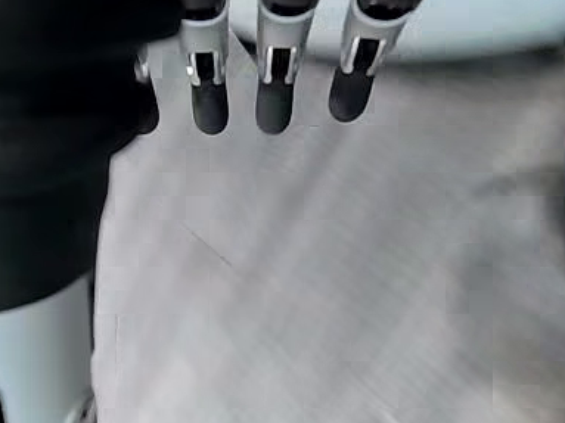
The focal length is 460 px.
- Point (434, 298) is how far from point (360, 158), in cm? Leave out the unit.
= 26.3
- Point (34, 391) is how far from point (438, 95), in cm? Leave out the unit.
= 80.2
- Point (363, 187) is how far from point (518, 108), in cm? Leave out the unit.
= 23.4
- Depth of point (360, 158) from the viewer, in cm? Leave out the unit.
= 84.2
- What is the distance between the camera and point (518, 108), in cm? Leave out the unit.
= 71.7
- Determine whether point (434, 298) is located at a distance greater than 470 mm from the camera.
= yes
